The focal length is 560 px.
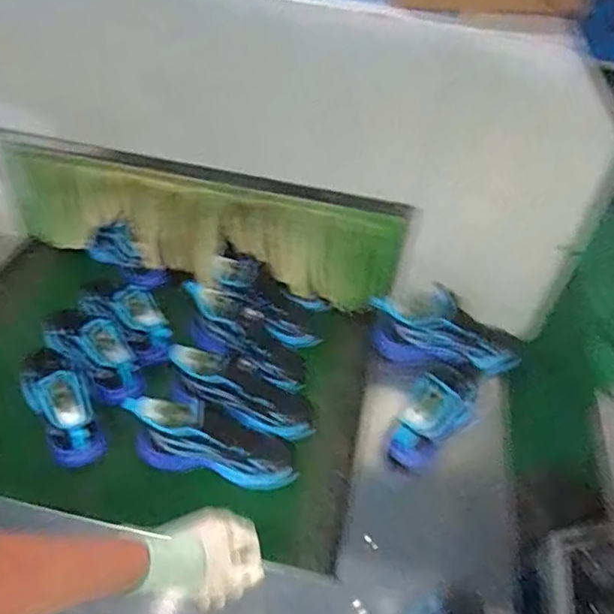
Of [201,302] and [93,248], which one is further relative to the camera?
[93,248]

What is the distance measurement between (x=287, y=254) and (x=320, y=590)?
0.618 metres

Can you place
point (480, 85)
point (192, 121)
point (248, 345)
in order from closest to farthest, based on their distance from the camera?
point (480, 85)
point (248, 345)
point (192, 121)

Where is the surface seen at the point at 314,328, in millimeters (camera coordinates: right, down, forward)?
(16, 43, 1125)

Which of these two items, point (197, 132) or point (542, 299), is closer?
point (542, 299)

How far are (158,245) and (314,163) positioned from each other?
14.52 inches

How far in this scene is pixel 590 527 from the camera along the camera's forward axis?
0.880 meters

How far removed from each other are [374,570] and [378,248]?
58.0 centimetres

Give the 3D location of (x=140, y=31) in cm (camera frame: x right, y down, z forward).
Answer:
(-28.1, -46.6, 94.2)

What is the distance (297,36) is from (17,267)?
2.578ft

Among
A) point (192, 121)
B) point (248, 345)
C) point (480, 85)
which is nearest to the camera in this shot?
point (480, 85)

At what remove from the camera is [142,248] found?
1.142 metres

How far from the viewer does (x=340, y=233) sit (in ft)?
3.594

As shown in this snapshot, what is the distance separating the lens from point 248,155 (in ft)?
3.951

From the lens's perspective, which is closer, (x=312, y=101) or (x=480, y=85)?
(x=480, y=85)

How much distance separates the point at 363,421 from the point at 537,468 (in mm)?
726

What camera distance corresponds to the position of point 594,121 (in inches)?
34.23

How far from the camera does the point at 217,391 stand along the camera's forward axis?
93.3 centimetres

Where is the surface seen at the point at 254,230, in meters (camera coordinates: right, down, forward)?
(-0.105, -0.152, 1.104)

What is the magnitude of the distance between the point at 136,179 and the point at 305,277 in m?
0.385

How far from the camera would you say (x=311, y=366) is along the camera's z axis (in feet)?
3.547

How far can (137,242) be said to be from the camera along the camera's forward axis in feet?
3.776

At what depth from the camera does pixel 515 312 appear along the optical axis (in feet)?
3.484
